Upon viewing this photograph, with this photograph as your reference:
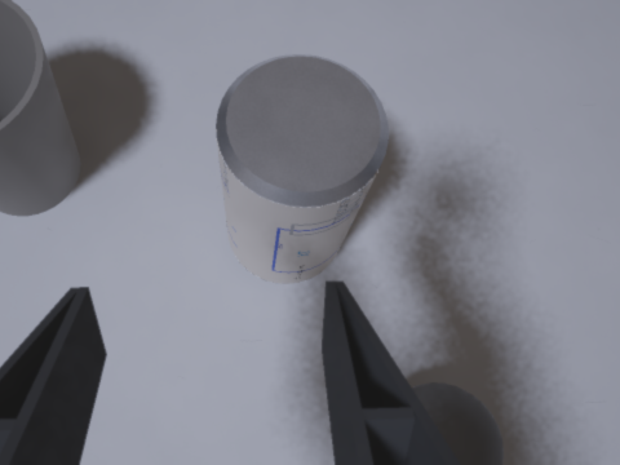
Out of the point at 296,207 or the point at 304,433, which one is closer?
the point at 296,207

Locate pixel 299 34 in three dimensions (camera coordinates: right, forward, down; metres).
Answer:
(-0.008, 0.367, -0.133)

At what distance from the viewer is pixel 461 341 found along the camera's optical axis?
1.010ft

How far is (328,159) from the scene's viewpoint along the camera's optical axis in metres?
0.20

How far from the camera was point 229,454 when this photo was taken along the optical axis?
0.904ft

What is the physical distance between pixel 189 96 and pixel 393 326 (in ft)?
0.62

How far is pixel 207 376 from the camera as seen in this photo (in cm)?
28.7

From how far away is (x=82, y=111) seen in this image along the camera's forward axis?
13.05 inches

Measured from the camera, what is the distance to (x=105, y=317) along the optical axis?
0.29 meters

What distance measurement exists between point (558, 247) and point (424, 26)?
0.560 ft

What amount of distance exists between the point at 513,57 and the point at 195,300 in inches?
10.42

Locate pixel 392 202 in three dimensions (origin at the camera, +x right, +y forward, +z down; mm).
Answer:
(49, 332, -18)

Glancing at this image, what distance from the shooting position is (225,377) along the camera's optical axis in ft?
0.94

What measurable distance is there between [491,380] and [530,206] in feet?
0.36

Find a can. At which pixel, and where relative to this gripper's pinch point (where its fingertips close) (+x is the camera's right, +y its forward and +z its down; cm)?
[296, 162], offset (1.3, 10.0, -4.1)

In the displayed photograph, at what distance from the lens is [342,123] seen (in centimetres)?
20.6
